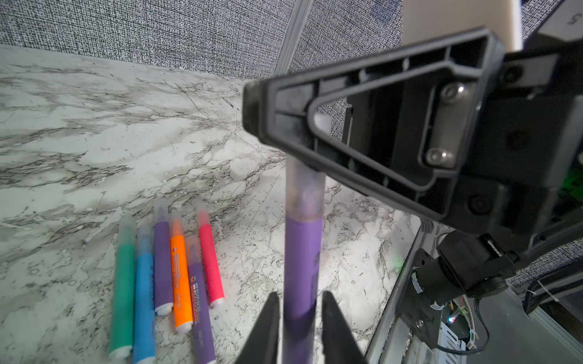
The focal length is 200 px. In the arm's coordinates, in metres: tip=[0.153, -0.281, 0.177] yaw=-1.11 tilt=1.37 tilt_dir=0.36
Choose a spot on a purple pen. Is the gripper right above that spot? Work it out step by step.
Purple pen: at (302, 261)
Spot straight below the gripper: (298, 300)
Error right in the picture ≈ -0.009 m
Error up in the picture ≈ 0.004 m
Picture right, in the arm's axes = (cos(yaw), sin(yaw)) = (cos(-1.11), sin(-1.11)) = (0.445, -0.896)
Picture up, in the arm's axes = (-sin(yaw), cos(yaw)) = (0.896, 0.445)
Move = error right * picture right + error up * picture up = -0.009 * (0.445, -0.896) + 0.004 * (0.896, 0.445) = (0.000, 0.010) m
Target = tip + move = (0.153, -0.281) + (0.000, 0.010) = (0.153, -0.271) m
Length of the move = sqrt(0.000^2 + 0.010^2) = 0.010 m
Lined up (within 0.02 m)? 0.010 < 0.02, so yes
